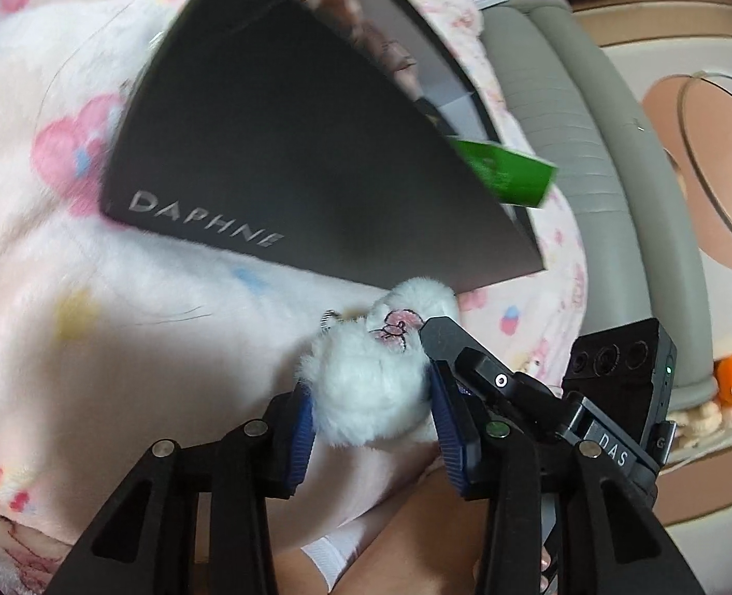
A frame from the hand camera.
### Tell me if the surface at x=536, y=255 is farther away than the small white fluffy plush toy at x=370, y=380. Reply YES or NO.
YES

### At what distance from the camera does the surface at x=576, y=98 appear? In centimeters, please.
64.3cm

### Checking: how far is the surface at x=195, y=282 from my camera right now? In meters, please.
0.112m

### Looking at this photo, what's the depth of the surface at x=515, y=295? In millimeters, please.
325mm

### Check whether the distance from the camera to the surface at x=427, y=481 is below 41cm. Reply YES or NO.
YES

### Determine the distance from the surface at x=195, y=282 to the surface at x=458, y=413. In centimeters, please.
10.5cm

